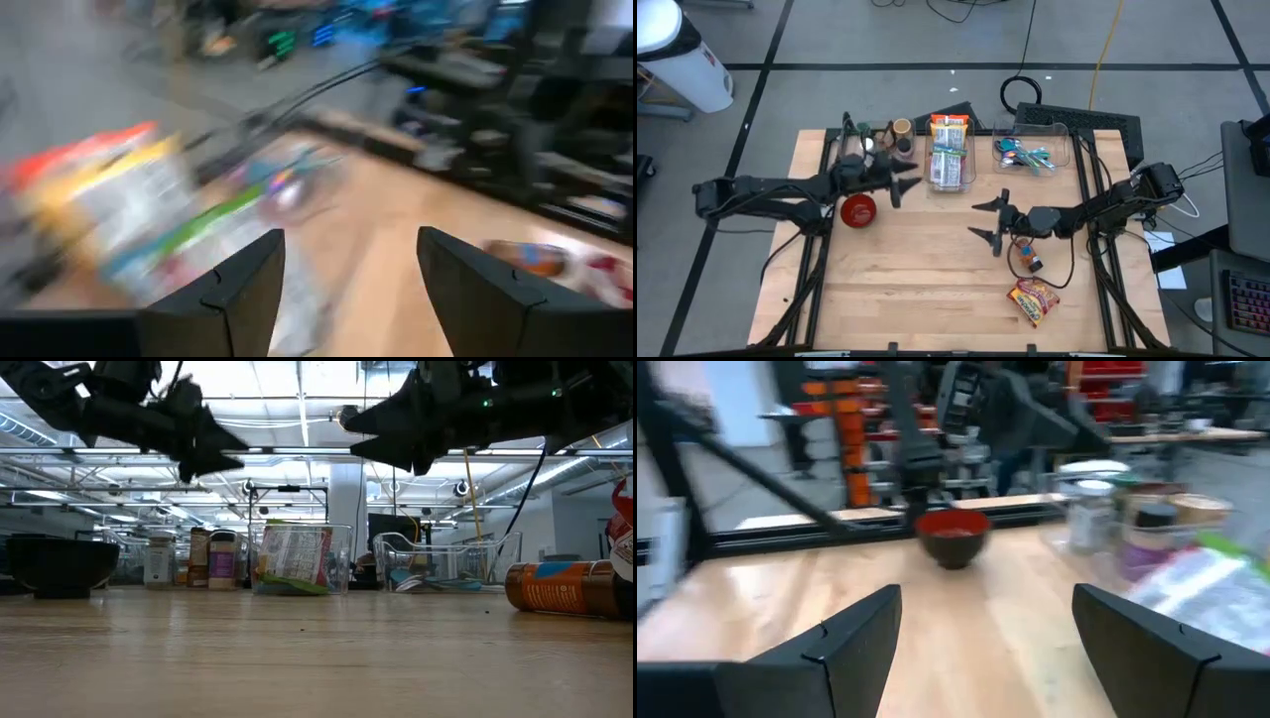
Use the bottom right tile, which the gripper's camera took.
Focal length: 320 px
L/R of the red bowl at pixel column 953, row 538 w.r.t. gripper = Left.
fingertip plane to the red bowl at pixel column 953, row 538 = 12 in.
